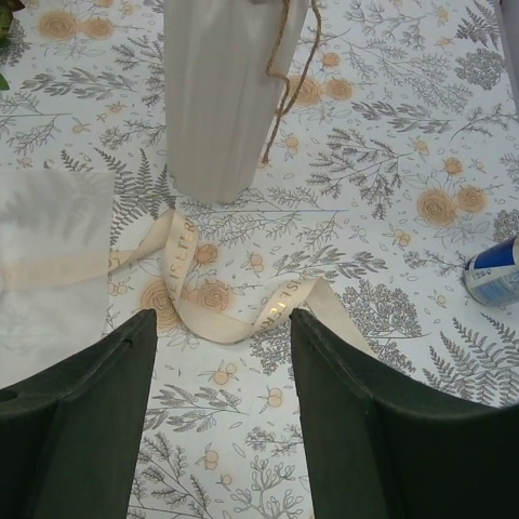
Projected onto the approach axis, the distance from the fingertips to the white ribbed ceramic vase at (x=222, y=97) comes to 6.2 in.
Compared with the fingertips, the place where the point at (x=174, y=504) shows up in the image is lower.
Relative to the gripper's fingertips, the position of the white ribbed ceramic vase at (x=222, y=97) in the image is higher.
